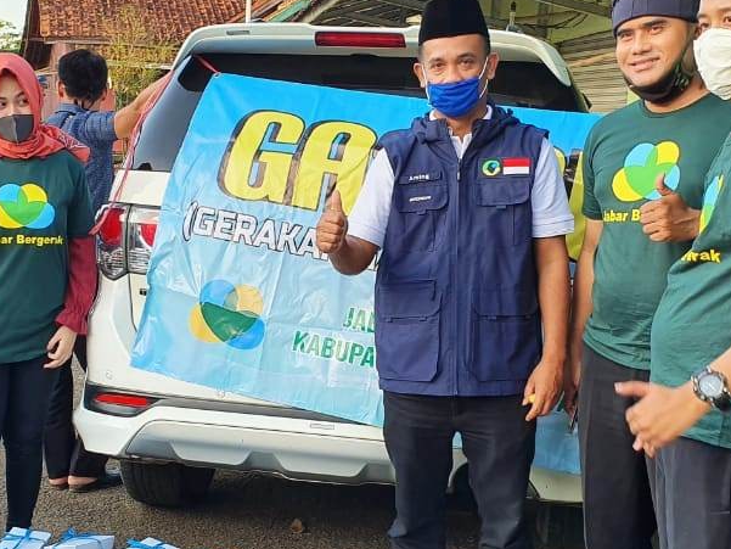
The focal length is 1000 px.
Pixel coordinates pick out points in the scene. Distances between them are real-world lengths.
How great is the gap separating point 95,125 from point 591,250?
2.63m

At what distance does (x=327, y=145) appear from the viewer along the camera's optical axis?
3.77m

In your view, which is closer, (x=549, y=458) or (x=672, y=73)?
(x=672, y=73)

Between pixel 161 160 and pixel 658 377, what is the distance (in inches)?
83.8

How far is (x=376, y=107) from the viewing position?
3795 mm

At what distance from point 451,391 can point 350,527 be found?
1.78 m

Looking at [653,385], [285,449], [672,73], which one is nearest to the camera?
[653,385]

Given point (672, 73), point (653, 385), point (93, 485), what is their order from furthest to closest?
point (93, 485)
point (672, 73)
point (653, 385)

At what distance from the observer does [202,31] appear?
3844 millimetres

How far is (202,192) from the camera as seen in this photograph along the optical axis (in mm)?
3698

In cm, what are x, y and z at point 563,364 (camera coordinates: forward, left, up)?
(307, -59, -27)

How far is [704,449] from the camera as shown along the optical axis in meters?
2.15

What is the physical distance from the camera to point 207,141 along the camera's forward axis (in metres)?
3.73

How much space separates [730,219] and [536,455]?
1.69 metres

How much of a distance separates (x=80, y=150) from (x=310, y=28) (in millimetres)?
1005

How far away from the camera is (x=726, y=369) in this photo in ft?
6.53

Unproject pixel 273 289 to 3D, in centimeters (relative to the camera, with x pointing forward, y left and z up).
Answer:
(371, 35, -6)

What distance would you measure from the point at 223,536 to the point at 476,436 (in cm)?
169

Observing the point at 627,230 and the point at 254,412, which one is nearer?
the point at 627,230

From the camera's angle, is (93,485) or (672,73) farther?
(93,485)

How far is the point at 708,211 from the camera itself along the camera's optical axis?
224 cm

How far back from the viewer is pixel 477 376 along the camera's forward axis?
9.80 ft

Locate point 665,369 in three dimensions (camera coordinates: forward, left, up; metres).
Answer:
(2.27, -0.66, -0.21)
